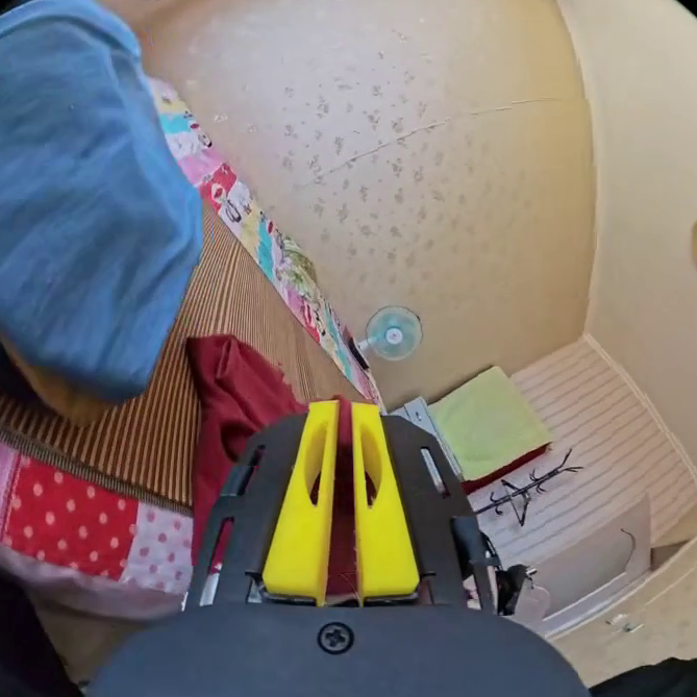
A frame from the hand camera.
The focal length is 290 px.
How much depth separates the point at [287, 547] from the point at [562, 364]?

8.9 ft

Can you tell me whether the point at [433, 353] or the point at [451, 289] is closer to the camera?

the point at [451, 289]

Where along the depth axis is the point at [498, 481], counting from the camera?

7.6 ft

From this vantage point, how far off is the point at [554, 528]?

6.0 ft

